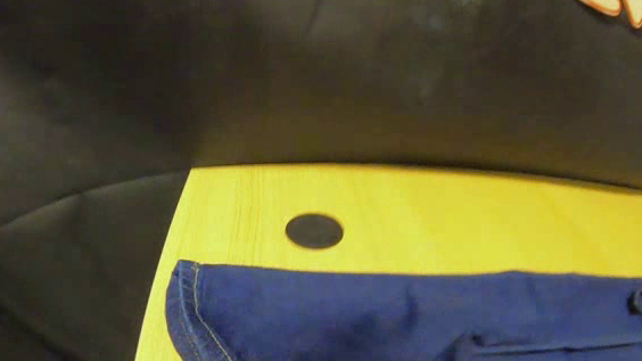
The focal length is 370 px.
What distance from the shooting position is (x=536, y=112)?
1.379ft

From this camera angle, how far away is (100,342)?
0.445 meters

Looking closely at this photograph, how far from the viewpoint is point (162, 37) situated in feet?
1.064

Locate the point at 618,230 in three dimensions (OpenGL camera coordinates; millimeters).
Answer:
(445, -45, -412)

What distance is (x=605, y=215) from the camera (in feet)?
1.449

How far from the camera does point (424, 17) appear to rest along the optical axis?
34.0 centimetres

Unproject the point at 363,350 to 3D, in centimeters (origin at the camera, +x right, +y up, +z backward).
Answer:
(3.0, -13.0, -22.2)

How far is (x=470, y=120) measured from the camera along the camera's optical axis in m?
0.432

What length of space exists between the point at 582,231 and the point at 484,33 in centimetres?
30.8

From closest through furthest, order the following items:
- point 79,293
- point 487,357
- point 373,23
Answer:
point 487,357 < point 373,23 < point 79,293

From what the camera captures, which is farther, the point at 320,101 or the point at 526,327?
the point at 320,101

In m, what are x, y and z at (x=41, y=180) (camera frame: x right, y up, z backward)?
(-0.350, 0.029, -0.369)

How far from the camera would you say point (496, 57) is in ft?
1.214

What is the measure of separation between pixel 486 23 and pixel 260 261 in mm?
372

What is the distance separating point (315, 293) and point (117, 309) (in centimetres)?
38.8

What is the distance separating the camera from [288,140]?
17.56 inches

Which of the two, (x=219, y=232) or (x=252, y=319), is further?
(x=219, y=232)

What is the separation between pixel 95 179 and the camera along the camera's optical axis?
404 mm

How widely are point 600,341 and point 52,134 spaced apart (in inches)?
24.42

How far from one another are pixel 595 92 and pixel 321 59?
36.8 centimetres

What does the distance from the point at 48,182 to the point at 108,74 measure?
0.584 ft

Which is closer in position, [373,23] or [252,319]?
[252,319]

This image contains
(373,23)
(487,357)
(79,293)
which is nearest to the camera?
(487,357)
